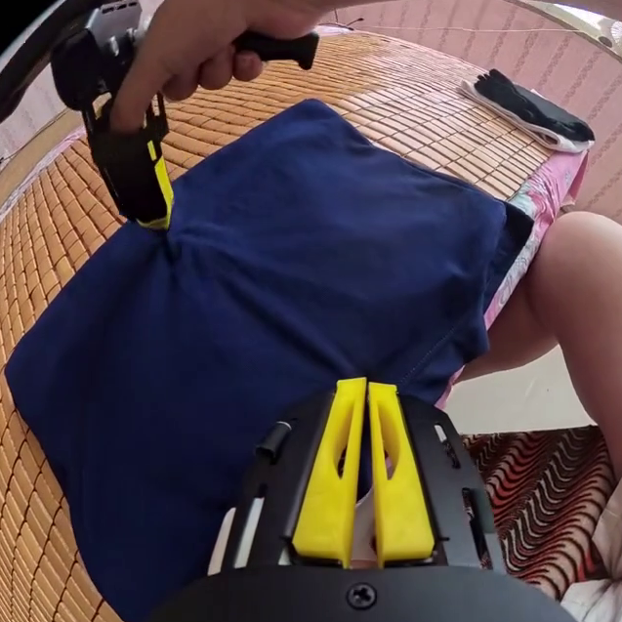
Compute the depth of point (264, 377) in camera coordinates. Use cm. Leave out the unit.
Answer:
19.7
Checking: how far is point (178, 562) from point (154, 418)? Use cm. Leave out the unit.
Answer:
11.1
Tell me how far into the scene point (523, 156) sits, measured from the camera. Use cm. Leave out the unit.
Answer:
35.2
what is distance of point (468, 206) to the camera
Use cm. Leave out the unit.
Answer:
25.9
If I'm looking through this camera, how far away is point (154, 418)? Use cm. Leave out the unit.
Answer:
18.9
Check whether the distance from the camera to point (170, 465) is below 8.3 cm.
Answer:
no
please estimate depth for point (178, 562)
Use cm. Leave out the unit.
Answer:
13.9
